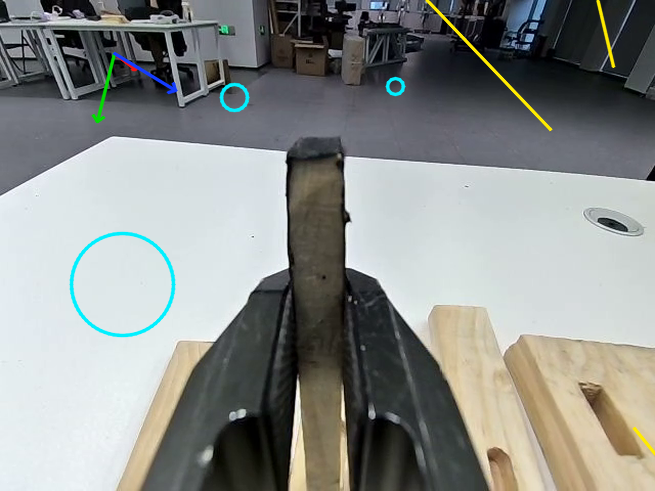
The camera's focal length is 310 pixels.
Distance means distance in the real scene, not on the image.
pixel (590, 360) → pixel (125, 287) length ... 325 millimeters
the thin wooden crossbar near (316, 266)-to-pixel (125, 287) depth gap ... 183 millimeters
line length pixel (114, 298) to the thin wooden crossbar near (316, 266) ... 241 millimeters
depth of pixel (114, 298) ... 243 millimeters
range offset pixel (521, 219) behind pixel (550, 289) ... 86 millimeters
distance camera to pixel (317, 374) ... 76 millimeters
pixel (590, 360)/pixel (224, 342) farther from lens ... Pixel (590, 360)
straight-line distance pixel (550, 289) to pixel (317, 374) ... 274 millimeters
